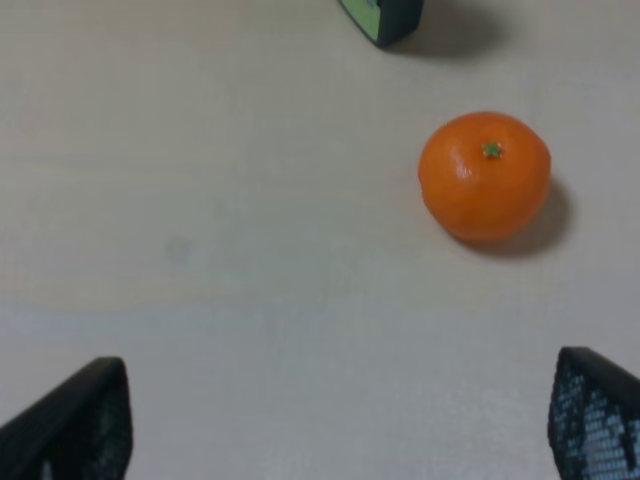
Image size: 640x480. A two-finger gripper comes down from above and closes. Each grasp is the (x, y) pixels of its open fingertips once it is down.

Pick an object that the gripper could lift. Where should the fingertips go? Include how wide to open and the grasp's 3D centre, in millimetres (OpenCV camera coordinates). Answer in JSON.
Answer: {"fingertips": [[412, 149], [551, 212]], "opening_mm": 90, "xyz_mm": [95, -37, 368]}

